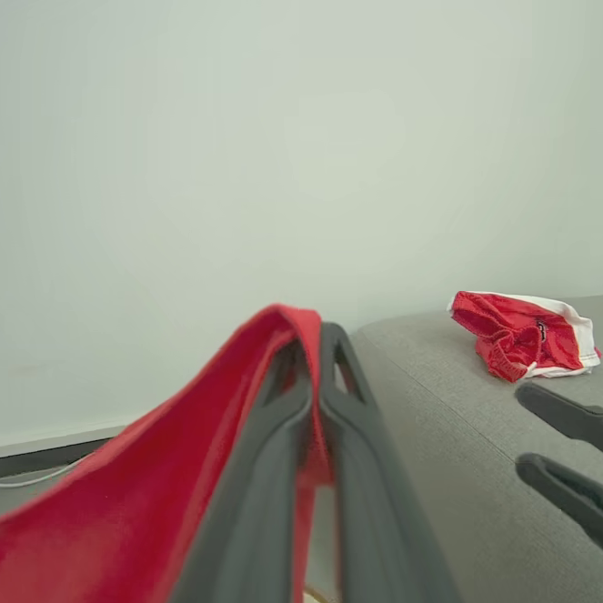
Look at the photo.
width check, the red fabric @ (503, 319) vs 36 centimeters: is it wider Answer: Nope
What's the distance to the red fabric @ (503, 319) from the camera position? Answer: About 24.7 inches
